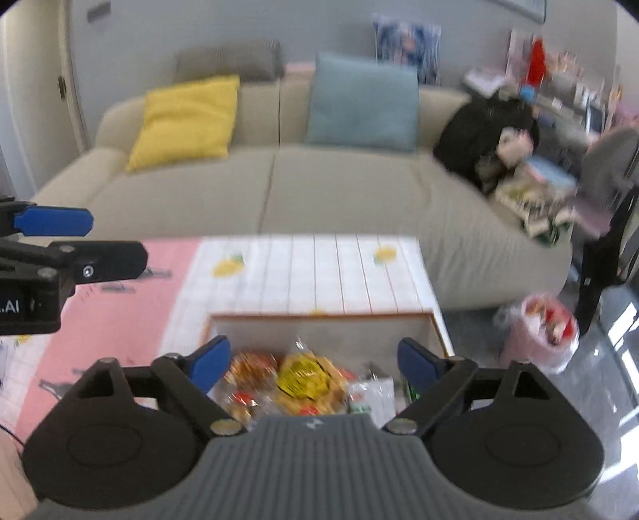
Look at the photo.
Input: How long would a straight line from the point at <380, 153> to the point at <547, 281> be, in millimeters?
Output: 757 mm
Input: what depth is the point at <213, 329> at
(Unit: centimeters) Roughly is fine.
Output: 36 cm
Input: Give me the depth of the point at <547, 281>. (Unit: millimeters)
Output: 765 mm
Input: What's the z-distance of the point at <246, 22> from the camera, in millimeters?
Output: 1000 mm
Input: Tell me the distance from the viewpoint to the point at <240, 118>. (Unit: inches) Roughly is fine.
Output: 44 in
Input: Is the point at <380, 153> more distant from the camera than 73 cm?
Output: yep
